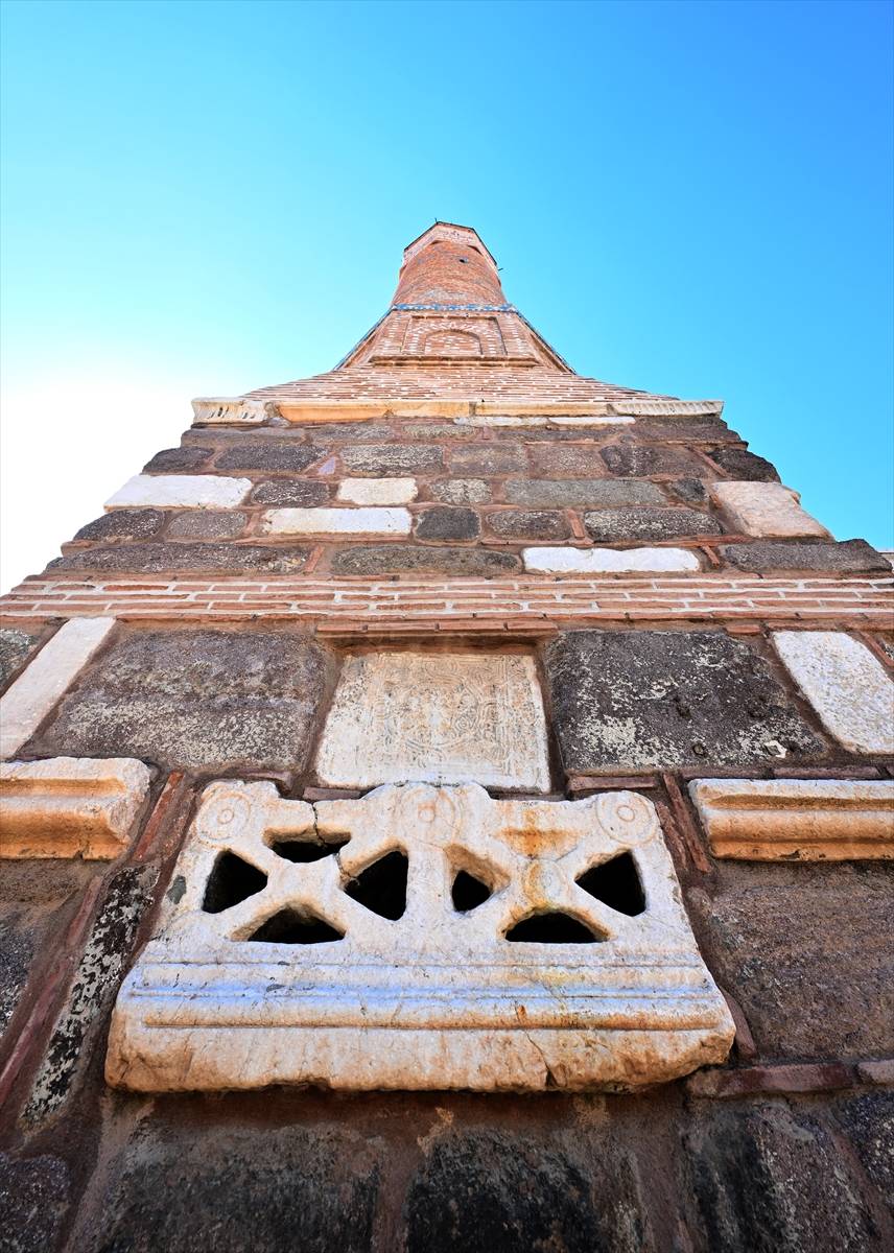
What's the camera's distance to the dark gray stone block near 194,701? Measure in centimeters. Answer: 173.1 cm.
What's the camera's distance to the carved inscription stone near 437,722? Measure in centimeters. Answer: 173.7 cm.
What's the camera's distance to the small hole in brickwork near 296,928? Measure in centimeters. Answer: 136.7 cm.
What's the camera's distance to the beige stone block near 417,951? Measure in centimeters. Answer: 120.8 cm.
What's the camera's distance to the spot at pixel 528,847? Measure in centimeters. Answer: 138.3 cm.
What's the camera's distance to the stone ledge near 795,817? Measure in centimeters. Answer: 141.9 cm.
